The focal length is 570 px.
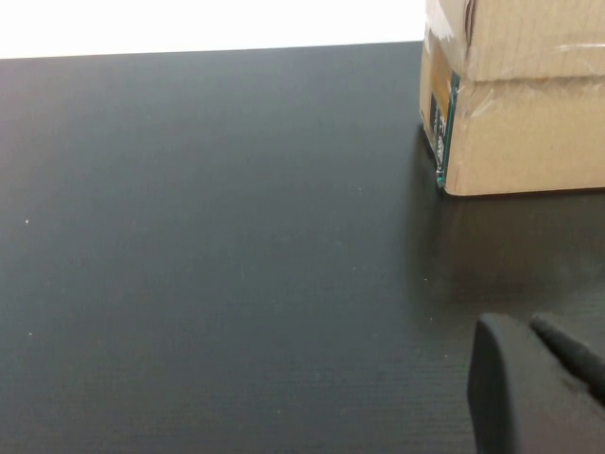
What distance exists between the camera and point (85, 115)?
0.456m

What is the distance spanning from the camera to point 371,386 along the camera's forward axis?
0.251 meters

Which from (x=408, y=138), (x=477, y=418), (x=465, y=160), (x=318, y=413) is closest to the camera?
(x=477, y=418)

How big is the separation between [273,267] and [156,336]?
0.235 feet

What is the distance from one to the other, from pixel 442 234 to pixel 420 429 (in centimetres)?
12.5

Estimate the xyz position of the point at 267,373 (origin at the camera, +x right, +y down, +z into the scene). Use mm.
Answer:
(-14, 60, 260)

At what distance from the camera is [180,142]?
16.43 inches

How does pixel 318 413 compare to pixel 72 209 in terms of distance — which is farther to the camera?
pixel 72 209

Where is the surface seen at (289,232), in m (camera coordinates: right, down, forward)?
(-0.006, -0.004, 0.334)

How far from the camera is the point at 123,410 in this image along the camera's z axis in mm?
250

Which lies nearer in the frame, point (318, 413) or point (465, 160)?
point (318, 413)

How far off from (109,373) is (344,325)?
0.112 m

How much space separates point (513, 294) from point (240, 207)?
0.540ft

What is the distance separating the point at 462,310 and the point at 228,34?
1.253 feet

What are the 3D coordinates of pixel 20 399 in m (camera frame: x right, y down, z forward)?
(-0.124, 0.071, 0.257)

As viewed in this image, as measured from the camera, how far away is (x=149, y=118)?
44.6cm

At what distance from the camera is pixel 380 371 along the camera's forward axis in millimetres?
257

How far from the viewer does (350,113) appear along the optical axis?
43.4 cm

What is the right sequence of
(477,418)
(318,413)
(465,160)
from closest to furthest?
(477,418)
(318,413)
(465,160)

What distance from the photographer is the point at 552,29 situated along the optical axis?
0.272 metres

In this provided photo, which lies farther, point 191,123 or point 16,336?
point 191,123

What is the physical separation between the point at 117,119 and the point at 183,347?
0.242m

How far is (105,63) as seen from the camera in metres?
0.530
